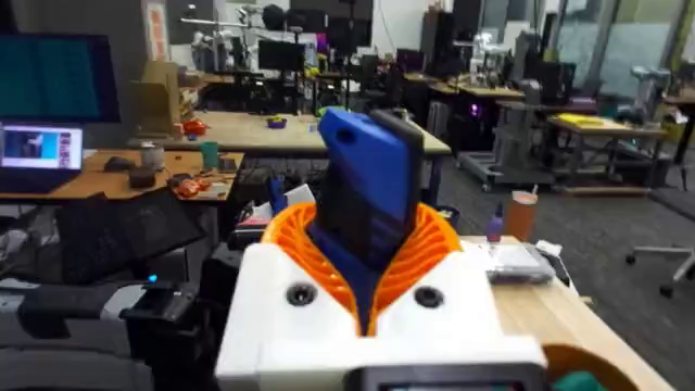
Can you tell how far the point at [281, 83] is from the camera? Tell me briefly.

That's 4.85m.

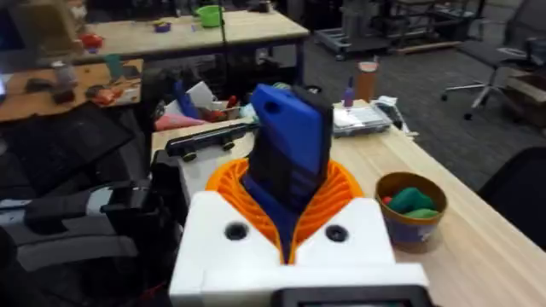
Can you tell how far the point at [115, 65] is from the camera? Tell me briefly.

That's 1.70m.

